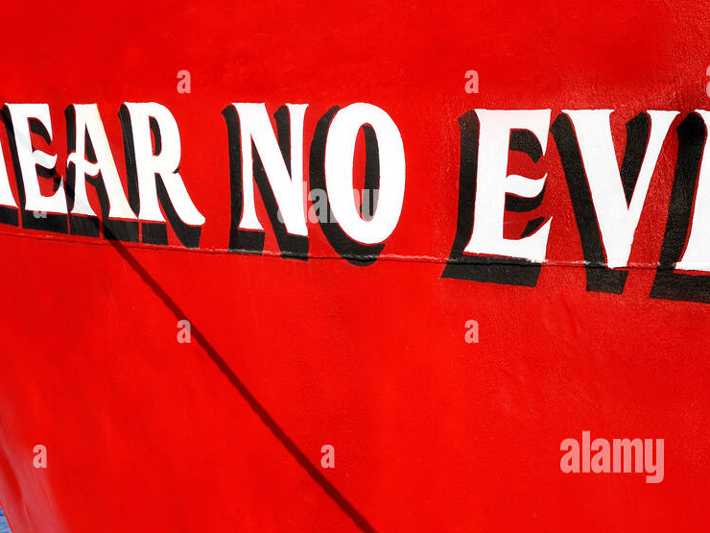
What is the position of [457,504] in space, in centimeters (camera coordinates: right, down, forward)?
(30, 70, 341)

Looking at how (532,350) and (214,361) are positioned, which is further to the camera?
(214,361)

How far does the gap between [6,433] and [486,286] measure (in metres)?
2.78

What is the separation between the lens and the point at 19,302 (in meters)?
4.60

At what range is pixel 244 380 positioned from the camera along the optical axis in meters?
3.79

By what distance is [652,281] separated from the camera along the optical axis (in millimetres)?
2982

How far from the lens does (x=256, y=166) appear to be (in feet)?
11.5

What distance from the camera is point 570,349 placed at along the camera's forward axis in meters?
3.14

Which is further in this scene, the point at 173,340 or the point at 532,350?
the point at 173,340

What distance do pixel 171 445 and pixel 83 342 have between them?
559mm

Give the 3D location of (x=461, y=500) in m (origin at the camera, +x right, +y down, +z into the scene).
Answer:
(0.31, 0.69, 3.40)

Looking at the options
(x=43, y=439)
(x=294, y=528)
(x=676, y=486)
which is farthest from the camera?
(x=43, y=439)

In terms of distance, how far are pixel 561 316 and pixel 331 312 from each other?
747mm

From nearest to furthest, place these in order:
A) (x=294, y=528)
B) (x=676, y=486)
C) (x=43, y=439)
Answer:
(x=676, y=486)
(x=294, y=528)
(x=43, y=439)

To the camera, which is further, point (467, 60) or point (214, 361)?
point (214, 361)

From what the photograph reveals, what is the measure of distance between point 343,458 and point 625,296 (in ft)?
3.52

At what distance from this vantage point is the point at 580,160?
299cm

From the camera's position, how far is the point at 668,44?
2903mm

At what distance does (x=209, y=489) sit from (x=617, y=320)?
1650 mm

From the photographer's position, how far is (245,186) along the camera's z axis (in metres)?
3.56

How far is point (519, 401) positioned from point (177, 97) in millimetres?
1458

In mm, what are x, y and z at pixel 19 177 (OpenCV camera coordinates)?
(-1230, -327, 4184)

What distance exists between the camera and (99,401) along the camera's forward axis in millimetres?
4330
